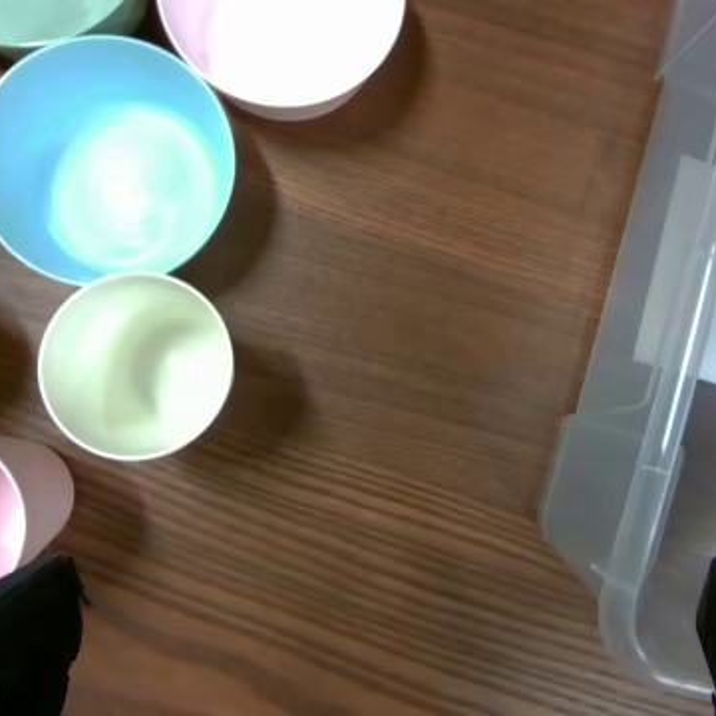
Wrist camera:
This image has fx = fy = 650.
Q: To close up the space between the gripper and the cup, which way should the gripper move sideways?
A: Left
Q: Looking across the image horizontally, which side of the gripper fingers is the small bowl at (104,142) on?
A: Left
Q: Direction in the image for moving the small bowl at (104,142) to the cup? Answer up or down.
A: Down
